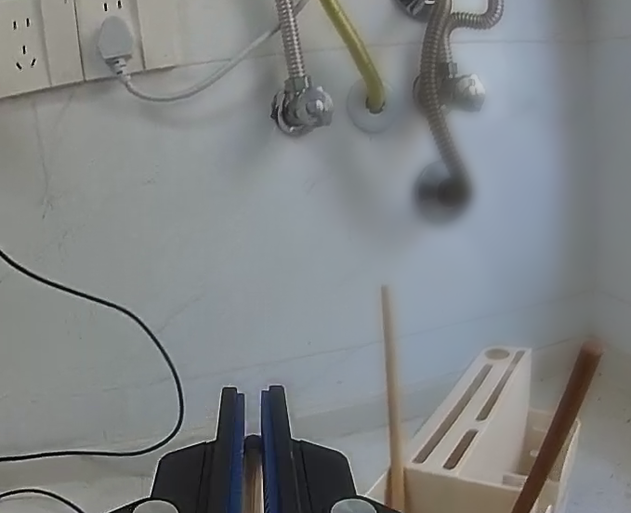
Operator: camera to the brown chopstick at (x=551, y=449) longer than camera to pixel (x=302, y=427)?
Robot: no
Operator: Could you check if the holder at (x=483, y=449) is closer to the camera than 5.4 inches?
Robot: no
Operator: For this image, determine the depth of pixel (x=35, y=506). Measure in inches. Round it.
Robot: 19
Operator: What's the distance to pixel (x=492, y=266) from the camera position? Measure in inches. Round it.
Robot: 24
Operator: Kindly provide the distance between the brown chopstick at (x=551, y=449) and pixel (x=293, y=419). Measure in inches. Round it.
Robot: 17
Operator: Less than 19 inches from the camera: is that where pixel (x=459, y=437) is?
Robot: yes
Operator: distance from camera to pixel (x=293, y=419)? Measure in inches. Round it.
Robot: 23
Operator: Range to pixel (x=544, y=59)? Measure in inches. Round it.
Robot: 23
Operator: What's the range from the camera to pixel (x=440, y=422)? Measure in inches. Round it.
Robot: 12
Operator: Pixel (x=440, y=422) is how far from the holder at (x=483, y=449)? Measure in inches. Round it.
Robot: 1
